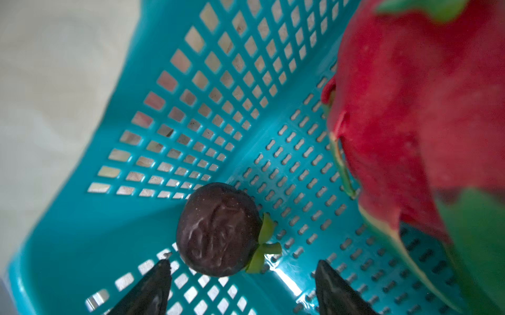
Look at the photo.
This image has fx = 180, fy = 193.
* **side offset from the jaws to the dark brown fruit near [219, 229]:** 17 mm to the left
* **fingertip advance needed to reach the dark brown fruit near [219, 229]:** 18 mm
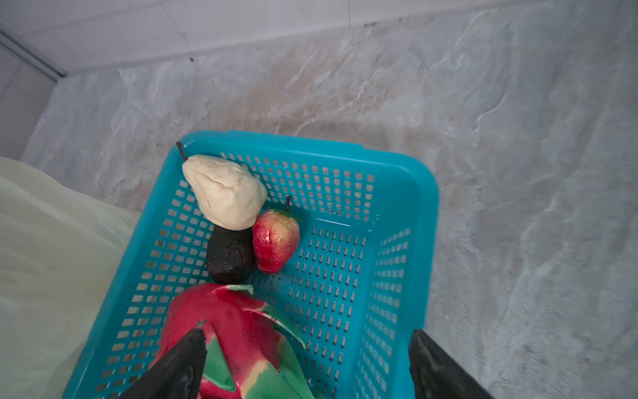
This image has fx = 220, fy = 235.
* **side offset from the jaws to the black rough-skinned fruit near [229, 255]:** 90 mm to the left
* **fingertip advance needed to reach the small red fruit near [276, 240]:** 138 mm
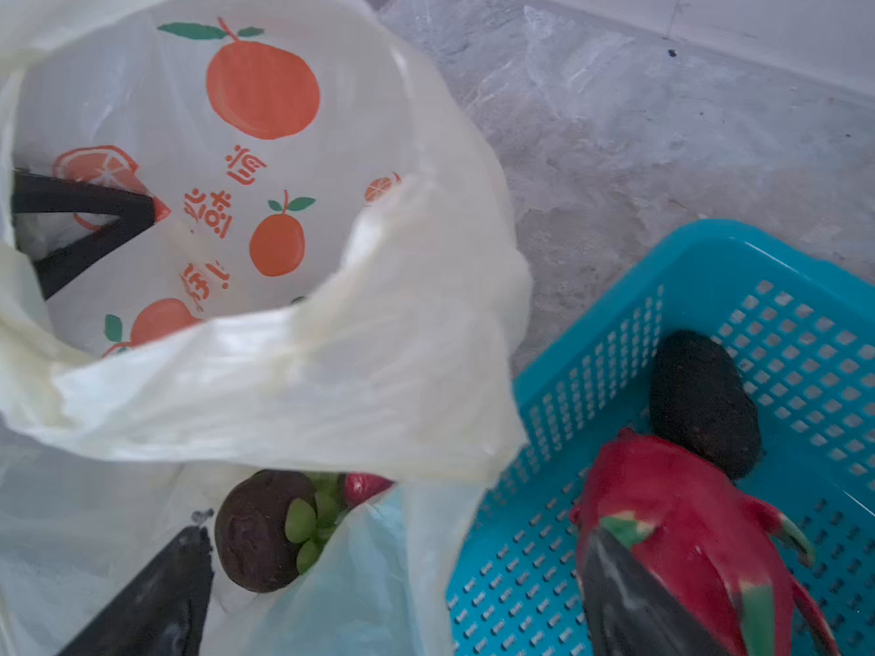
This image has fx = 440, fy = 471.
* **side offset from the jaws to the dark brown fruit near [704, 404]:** 178 mm to the right
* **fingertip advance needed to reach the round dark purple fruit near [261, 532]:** 98 mm
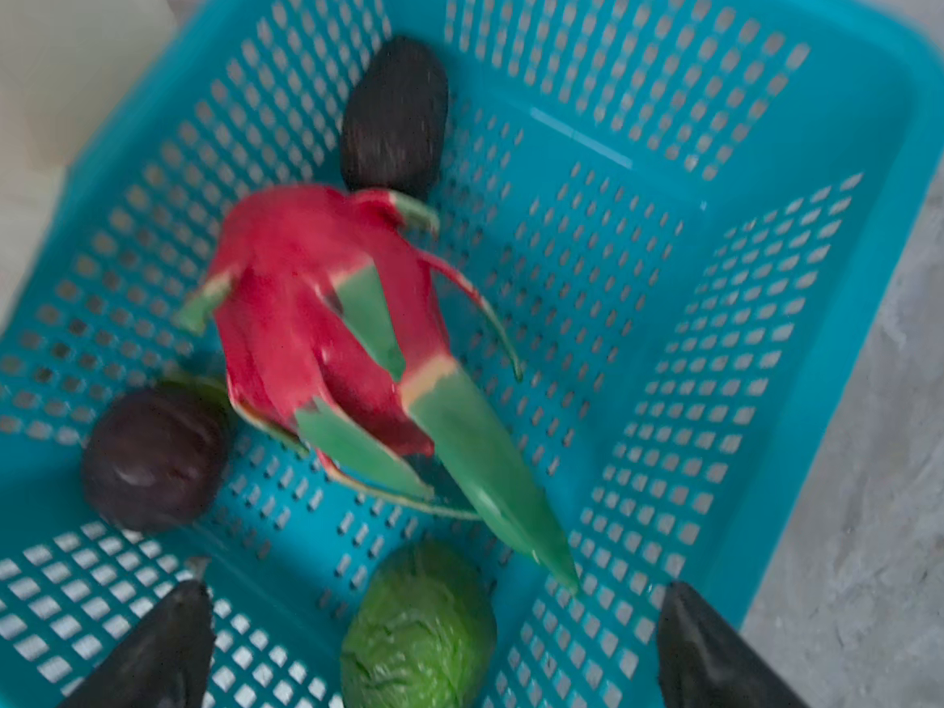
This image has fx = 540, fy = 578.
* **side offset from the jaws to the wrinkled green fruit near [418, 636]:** 11 mm to the left
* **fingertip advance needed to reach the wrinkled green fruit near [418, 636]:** 65 mm
